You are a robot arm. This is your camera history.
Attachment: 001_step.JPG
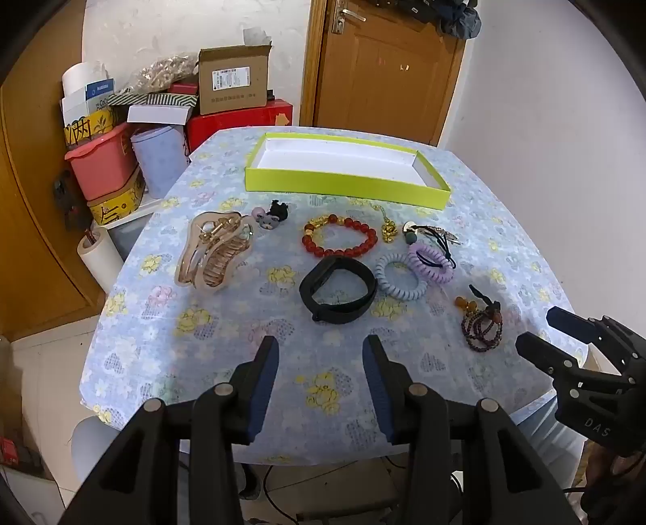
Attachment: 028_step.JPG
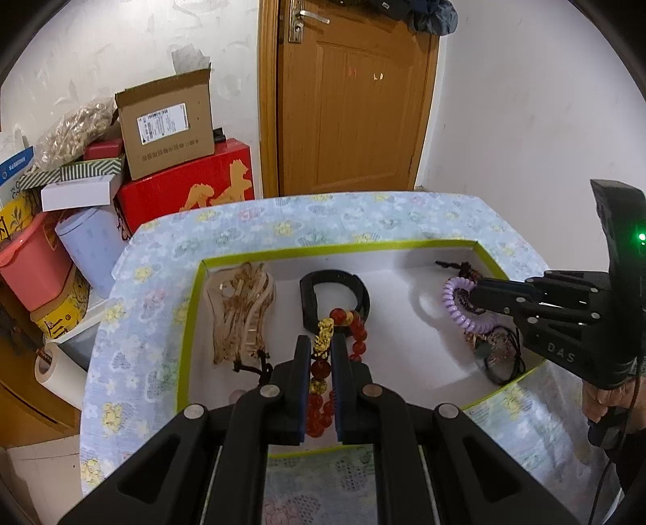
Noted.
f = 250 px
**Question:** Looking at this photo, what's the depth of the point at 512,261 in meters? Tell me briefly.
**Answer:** The depth of the point at 512,261 is 0.265 meters.

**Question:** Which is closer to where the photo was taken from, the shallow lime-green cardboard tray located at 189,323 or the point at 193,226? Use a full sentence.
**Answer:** Between the shallow lime-green cardboard tray located at 189,323 and the point at 193,226, the lens is nearest to the shallow lime-green cardboard tray located at 189,323.

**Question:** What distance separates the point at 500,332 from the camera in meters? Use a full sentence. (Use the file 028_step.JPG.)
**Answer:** The range from the camera to the point at 500,332 is 0.164 meters.

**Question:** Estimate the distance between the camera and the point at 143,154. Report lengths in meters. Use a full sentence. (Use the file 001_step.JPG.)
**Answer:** The point at 143,154 appears at a camera distance of 0.583 meters.

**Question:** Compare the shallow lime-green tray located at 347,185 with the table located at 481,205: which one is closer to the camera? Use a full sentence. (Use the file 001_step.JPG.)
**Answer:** Weighing the shallow lime-green tray located at 347,185 against the table located at 481,205 for camera distance, the nearer is the shallow lime-green tray.

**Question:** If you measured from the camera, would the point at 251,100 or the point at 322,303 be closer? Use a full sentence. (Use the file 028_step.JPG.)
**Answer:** Between the point at 251,100 and the point at 322,303, the one closer to the camera is the point at 322,303.

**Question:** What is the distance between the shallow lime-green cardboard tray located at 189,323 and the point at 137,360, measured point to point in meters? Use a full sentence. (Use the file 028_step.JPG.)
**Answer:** The shallow lime-green cardboard tray located at 189,323 and the point at 137,360 sit about 0.069 meters from each other.

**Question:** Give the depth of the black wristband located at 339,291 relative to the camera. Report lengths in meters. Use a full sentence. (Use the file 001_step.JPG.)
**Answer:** The scene depth at the black wristband located at 339,291 is 0.208 meters.

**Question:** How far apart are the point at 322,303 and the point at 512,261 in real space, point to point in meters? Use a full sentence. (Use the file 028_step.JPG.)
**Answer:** The point at 322,303 and the point at 512,261 are 0.274 meters apart.

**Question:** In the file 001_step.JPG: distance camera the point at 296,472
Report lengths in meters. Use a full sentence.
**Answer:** By my estimate, the point at 296,472 is 0.464 meters from the camera.

